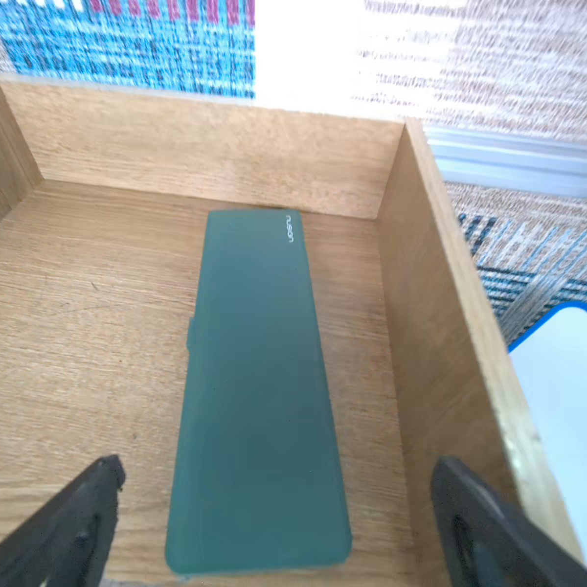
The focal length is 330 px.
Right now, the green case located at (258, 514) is 4 centimetres from the gripper tips.
